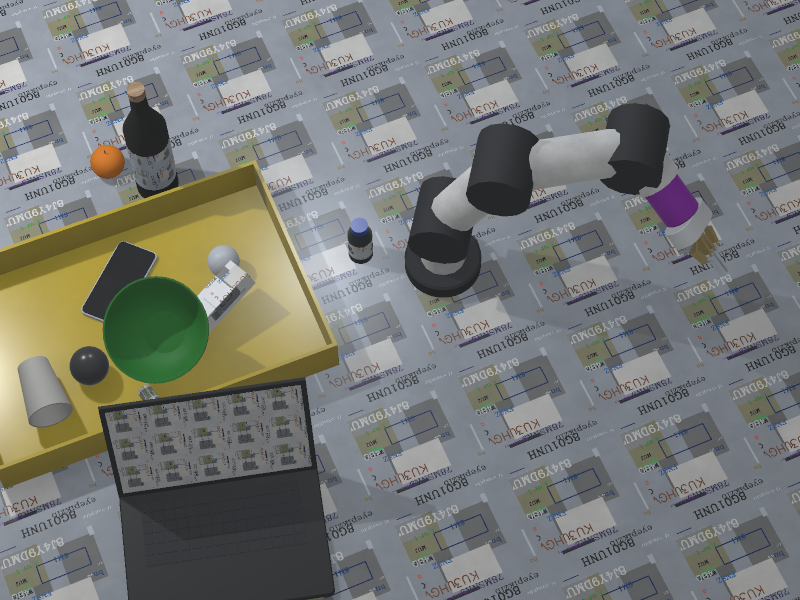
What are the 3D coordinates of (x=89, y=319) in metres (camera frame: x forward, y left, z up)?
(3.309, 0.542, -0.034)

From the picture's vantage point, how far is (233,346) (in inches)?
129.17

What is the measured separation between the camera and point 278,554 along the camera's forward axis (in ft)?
10.139

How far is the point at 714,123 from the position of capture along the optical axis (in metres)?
3.490

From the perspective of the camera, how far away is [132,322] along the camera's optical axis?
3221 mm

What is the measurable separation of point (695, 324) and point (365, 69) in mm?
792

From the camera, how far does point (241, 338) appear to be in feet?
10.788

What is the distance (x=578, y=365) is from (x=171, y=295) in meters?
0.705

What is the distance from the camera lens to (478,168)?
3.005m

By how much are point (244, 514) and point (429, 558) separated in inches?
12.32

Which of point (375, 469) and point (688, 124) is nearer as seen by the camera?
point (375, 469)

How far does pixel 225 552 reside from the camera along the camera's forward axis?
309.2cm

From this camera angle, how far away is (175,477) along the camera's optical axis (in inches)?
123.13

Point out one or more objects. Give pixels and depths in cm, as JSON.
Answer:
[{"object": "bowl", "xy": [155, 330], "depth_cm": 322.6}, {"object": "ball", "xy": [89, 365], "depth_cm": 319.7}]

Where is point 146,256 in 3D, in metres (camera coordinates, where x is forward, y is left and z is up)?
(3.358, 0.449, 0.077)

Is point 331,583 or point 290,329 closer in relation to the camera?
point 331,583

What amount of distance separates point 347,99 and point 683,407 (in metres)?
0.858

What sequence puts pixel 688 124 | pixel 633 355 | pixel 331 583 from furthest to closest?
pixel 688 124, pixel 633 355, pixel 331 583
